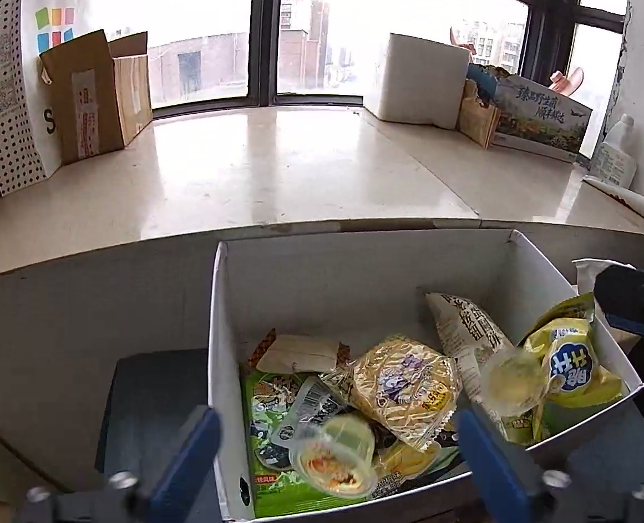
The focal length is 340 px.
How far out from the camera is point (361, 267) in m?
0.299

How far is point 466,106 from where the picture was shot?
0.575 metres

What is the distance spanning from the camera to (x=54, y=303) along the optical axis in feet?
0.817

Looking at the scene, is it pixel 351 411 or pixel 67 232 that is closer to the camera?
pixel 351 411

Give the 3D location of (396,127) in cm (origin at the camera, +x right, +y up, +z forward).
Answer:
(13.2, 25.1, 58.5)

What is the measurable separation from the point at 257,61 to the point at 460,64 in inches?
16.37

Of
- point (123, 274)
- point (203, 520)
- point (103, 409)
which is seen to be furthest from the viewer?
point (103, 409)

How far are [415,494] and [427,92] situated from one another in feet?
2.127

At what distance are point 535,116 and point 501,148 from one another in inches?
4.66

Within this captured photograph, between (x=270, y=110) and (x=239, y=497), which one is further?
(x=270, y=110)

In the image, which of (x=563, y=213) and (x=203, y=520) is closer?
(x=203, y=520)

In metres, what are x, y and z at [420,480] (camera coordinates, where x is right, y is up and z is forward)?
(0.074, -0.163, 0.211)

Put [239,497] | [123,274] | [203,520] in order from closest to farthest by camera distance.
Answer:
1. [239,497]
2. [203,520]
3. [123,274]

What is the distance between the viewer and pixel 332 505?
19.5cm

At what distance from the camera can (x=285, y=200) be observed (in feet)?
0.996

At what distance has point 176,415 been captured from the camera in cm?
26.1

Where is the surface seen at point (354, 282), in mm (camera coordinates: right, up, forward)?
(29, -18, 305)

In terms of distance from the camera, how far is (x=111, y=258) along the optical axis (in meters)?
0.245

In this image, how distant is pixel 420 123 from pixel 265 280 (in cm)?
50.1

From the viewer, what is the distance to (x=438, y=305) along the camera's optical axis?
1.014 feet

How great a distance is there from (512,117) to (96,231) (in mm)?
690

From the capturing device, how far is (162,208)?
11.49 inches

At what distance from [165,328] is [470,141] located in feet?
1.945
